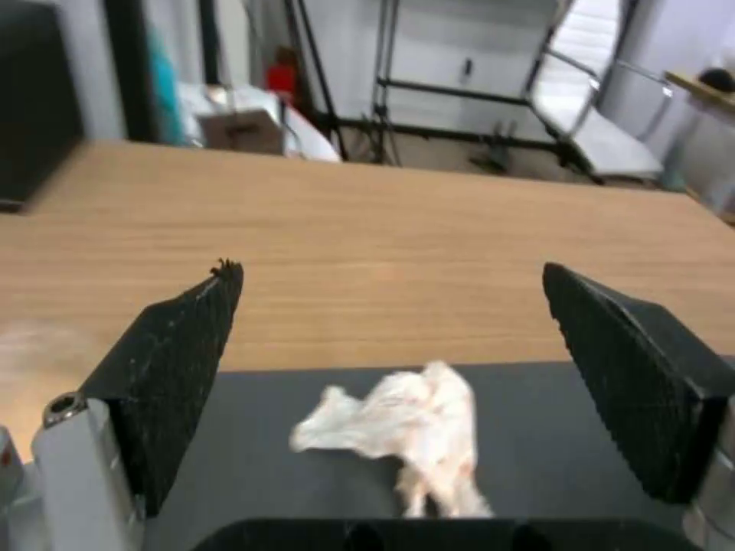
Which is more close to camera, point (450,50) or the tissue wad located at (414,428)?
Looks like the tissue wad located at (414,428).
Which is more close to camera, point (184,203) or point (614,480)?
Looks like point (614,480).
Which is more close to camera, point (649,232) or point (364,501)?
Looks like point (364,501).
Which is more close to camera, point (405,369) or point (540,151)?
Looks like point (405,369).
Measure the straight-line distance from the tissue wad located at (414,428) to point (405,369).
Looks like 2.3 inches.
Please compute the straight-line distance between point (649,232) and point (450,50).
96.7 inches
Can you measure point (614,480) to point (184,203)?
It's about 14.2 inches.
